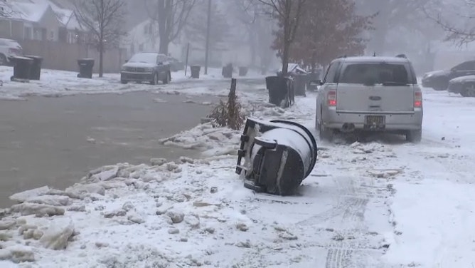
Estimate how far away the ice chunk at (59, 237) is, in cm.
535.9
